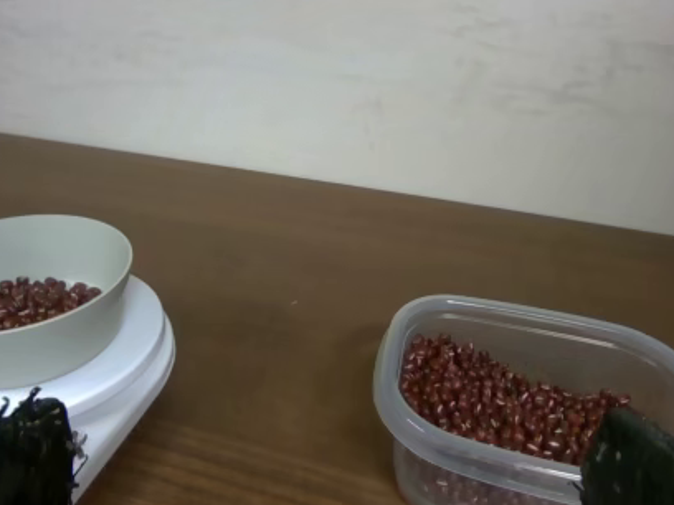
wrist frame vert delta from the gripper axis to the tub at x=474, y=467: down: 10.7 cm
tool tip to the beans at x=4, y=302: 29.3 cm
forward gripper travel left to the tub at x=474, y=467: 8.9 cm
left or right from the jaws to the tub at x=474, y=467: right
